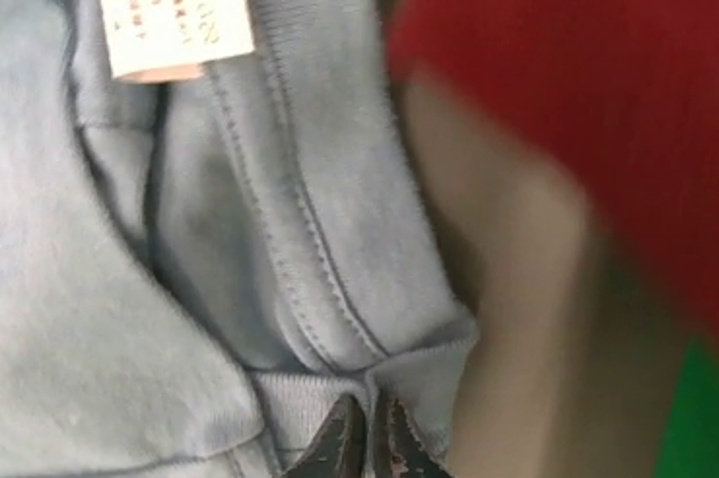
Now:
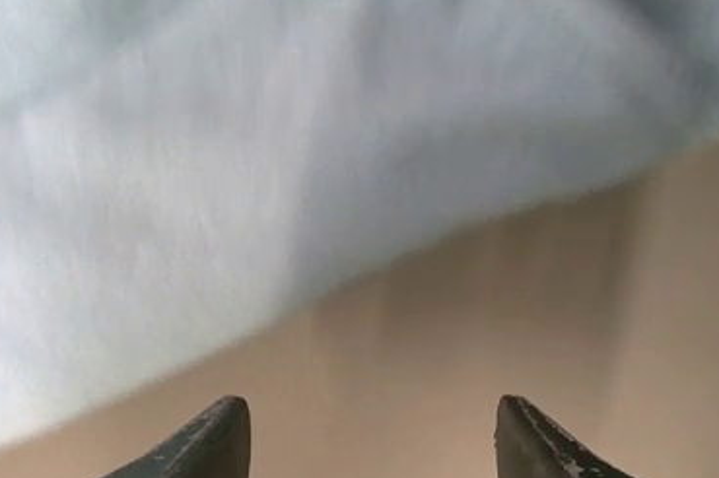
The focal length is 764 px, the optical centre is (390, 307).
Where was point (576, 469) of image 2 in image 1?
on the gripper
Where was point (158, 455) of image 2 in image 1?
on the gripper
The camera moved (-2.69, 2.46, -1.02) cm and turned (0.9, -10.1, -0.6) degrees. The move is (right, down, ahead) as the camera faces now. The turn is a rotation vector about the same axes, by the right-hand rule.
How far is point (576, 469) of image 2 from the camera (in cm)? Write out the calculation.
In image 1: it moves with the camera, so can't triangulate
Depth by eye ≈ 10.3 cm
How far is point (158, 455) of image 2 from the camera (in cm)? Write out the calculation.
In image 1: it moves with the camera, so can't triangulate
Depth by eye ≈ 10.7 cm
